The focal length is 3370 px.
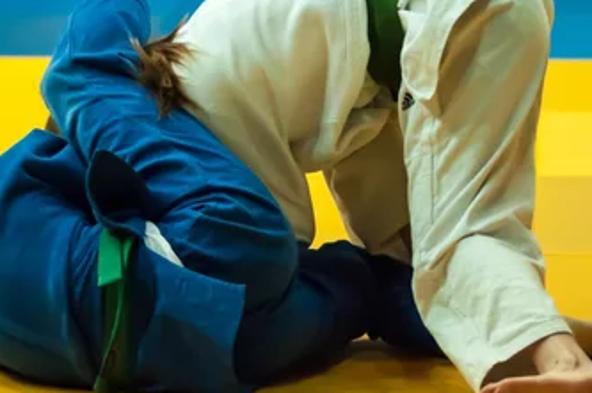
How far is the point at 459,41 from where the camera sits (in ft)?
16.3

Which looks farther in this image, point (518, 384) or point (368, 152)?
point (368, 152)

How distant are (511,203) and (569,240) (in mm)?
1554

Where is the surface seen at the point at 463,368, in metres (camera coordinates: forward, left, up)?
(4.84, -0.24, -0.25)

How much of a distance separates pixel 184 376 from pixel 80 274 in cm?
25

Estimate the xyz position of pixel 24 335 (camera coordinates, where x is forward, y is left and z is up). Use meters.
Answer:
(4.93, 0.40, -0.20)

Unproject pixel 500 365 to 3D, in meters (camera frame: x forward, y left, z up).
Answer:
(4.77, -0.29, -0.24)

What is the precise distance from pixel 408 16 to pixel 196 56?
36cm

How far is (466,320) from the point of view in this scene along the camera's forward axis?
4.87 m

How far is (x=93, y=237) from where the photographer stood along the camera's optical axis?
486 centimetres

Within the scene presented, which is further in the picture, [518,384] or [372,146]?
[372,146]

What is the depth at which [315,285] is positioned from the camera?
5.26 m

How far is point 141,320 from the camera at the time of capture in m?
4.84

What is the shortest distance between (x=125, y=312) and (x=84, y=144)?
13.8 inches

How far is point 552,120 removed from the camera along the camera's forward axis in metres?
8.15

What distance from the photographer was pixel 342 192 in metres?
5.63

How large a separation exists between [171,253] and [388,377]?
0.54 m

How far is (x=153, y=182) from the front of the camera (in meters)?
4.99

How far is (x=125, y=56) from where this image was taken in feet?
16.9

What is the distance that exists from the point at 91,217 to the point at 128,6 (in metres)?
0.48
